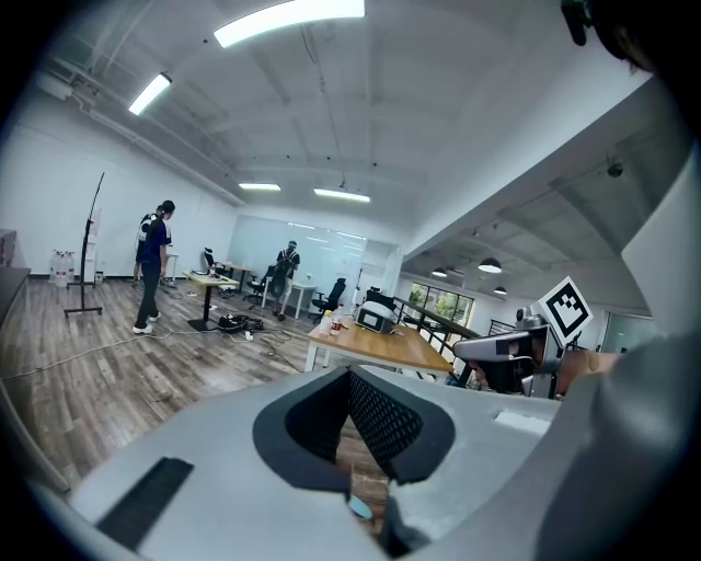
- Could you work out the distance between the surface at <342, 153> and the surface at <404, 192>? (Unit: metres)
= 1.74
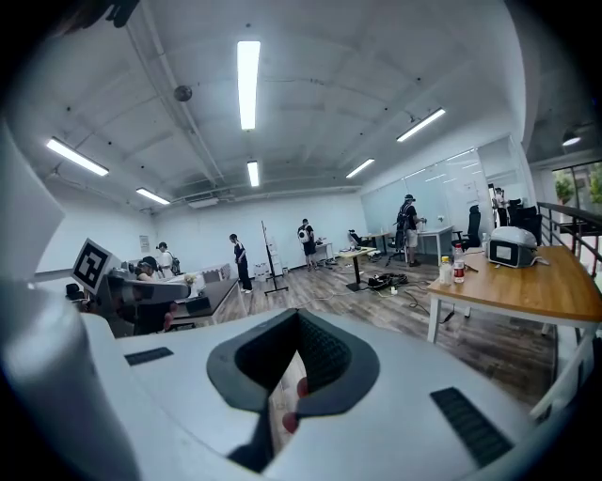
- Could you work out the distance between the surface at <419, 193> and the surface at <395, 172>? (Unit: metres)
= 1.09
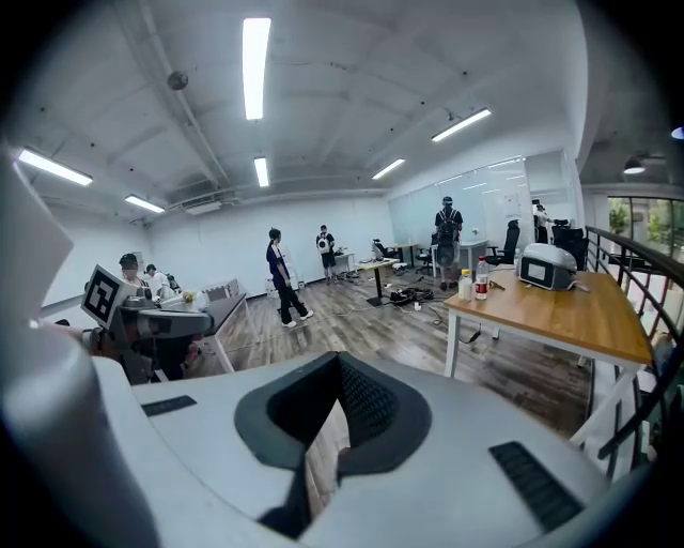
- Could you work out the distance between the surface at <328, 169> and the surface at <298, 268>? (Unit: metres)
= 3.27
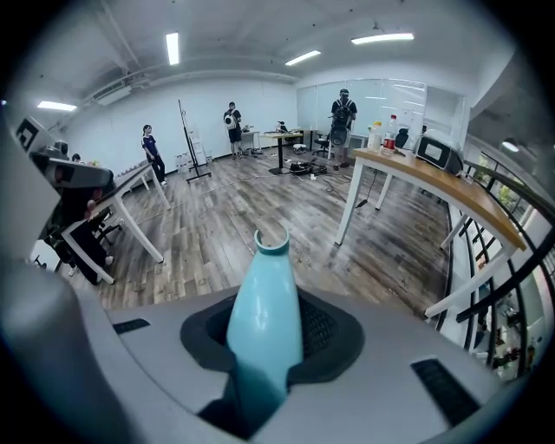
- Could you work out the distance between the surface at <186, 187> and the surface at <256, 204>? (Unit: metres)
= 1.84
